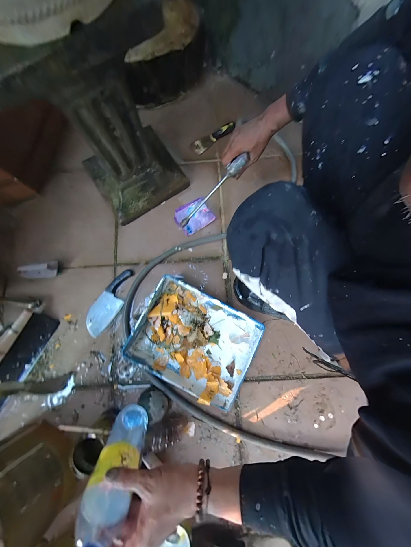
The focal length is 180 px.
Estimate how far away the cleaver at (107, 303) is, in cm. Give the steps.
Edges: (134, 273), (87, 330)
Actual span ≈ 25.9 cm
Span in pixels = sqrt((134 - 87)^2 + (330 - 273)^2) = 74 px
Depth = focal length * actual span / span in pixels = 180 * 25.9 / 74 = 63.0 cm
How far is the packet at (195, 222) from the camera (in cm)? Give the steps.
Edges: (177, 226), (208, 207)
Actual span ≈ 13.6 cm
Span in pixels = sqrt((208 - 177)^2 + (226 - 207)^2) = 36 px
Depth = focal length * actual span / span in pixels = 180 * 13.6 / 36 = 68.0 cm
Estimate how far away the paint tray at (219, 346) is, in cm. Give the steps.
Edges: (141, 313), (247, 370)
Actual span ≈ 38.3 cm
Span in pixels = sqrt((247 - 141)^2 + (370 - 313)^2) = 120 px
Depth = focal length * actual span / span in pixels = 180 * 38.3 / 120 = 57.4 cm
